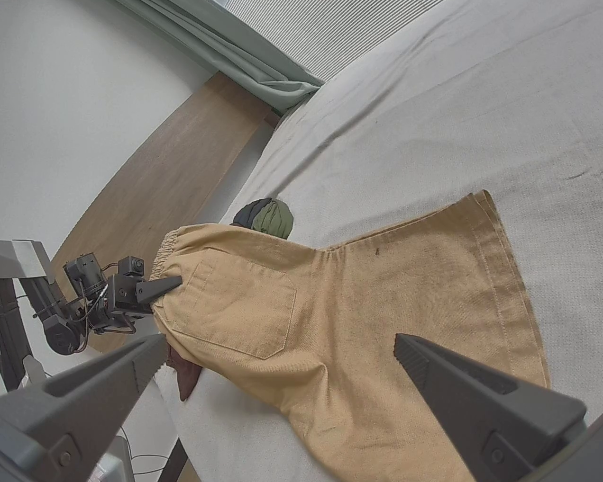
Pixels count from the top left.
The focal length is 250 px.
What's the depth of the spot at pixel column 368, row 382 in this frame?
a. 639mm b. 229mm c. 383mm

b. 229mm

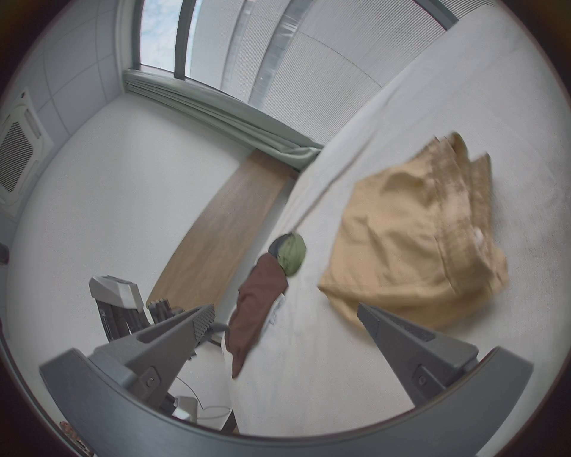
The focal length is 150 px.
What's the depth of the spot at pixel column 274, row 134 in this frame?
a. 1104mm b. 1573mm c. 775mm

a. 1104mm

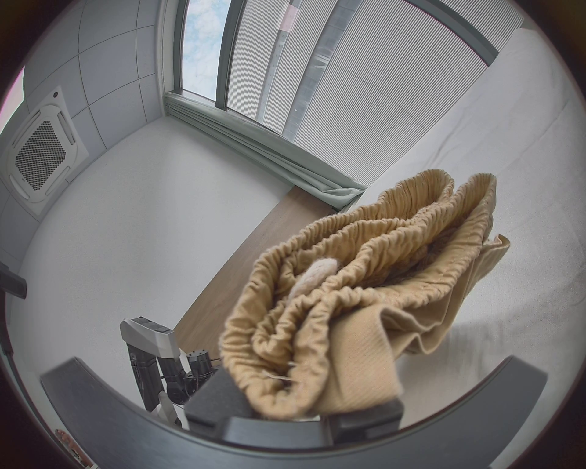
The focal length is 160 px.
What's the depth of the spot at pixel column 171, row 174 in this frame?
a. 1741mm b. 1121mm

b. 1121mm

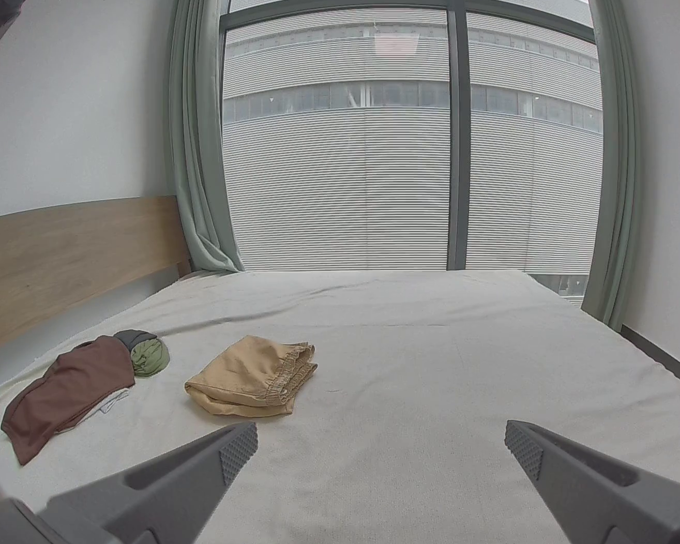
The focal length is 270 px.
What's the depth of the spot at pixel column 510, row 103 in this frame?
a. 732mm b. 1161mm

b. 1161mm

